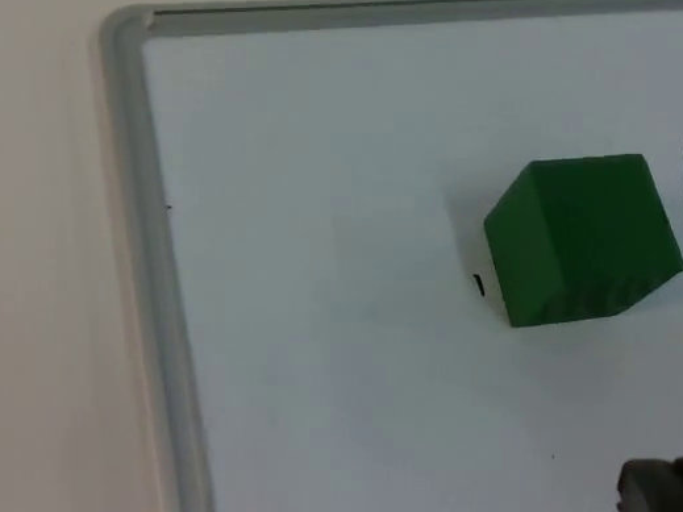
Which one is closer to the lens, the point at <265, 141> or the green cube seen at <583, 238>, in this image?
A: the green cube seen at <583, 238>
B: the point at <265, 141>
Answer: A
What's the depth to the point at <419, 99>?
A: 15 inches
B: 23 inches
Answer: A
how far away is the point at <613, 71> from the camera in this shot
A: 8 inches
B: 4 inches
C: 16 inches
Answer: C
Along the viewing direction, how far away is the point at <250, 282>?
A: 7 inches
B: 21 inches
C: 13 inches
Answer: C
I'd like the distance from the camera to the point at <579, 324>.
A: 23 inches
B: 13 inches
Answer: B
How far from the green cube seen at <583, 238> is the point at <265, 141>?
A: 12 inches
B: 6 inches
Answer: B
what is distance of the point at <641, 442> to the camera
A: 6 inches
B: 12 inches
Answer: B
